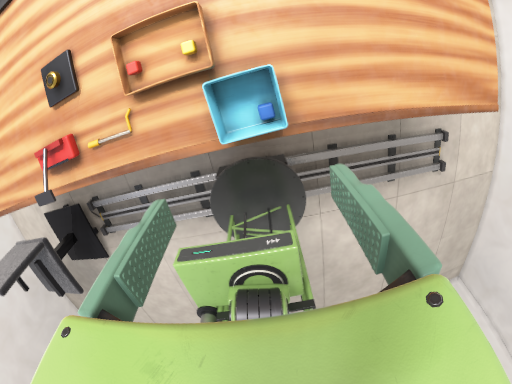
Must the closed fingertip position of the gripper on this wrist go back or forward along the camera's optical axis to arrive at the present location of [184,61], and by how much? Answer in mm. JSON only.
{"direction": "forward", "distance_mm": 313}

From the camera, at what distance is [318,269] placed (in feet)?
5.789

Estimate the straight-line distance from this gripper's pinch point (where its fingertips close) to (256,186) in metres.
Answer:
0.994

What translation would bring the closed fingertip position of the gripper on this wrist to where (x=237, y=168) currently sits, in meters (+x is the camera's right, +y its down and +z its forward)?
(-0.081, -0.114, 0.950)

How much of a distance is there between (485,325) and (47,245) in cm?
386.6

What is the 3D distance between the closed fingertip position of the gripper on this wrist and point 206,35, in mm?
437

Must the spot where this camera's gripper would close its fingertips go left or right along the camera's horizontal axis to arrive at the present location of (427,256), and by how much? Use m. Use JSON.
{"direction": "right", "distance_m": 0.060}

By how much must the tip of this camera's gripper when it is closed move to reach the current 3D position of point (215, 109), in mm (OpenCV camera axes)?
(-81, -180, 331)

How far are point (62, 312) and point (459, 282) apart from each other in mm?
4793

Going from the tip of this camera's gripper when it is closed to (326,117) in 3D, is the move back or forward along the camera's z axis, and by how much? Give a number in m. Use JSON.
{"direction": "forward", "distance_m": 0.381}

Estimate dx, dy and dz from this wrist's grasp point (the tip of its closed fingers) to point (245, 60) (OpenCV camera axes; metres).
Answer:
(-0.018, -0.296, 0.321)

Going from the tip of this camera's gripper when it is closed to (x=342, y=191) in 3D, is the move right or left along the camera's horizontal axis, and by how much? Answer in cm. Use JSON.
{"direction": "right", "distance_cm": 5.0}

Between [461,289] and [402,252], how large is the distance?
3132 millimetres

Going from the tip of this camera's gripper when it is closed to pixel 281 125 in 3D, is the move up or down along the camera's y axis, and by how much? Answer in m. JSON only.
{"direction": "up", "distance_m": 0.140}

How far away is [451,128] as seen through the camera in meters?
1.236

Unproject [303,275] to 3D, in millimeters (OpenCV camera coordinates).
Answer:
(162, 285, 760)

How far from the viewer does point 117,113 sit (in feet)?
1.667

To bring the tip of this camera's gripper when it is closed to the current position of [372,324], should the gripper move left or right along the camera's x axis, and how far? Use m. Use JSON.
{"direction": "right", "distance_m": 0.028}

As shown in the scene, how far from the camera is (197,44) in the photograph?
443mm

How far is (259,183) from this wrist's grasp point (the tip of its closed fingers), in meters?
0.988
